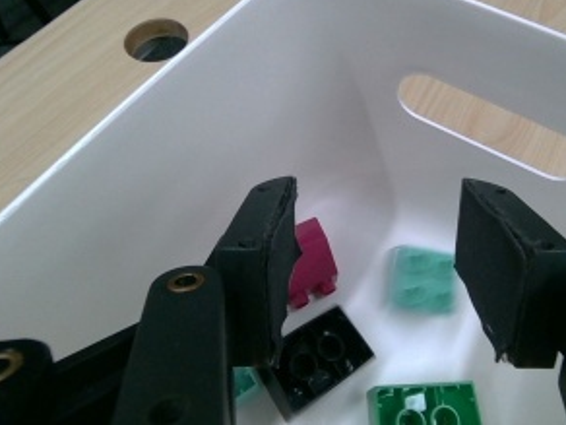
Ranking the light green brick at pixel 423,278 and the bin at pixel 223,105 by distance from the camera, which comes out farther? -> the light green brick
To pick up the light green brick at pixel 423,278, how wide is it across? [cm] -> 3.7 cm
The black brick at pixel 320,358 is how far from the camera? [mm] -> 194 mm
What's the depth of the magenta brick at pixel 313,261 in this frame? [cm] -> 21.8 cm
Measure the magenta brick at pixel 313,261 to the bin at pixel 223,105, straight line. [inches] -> 3.9 in
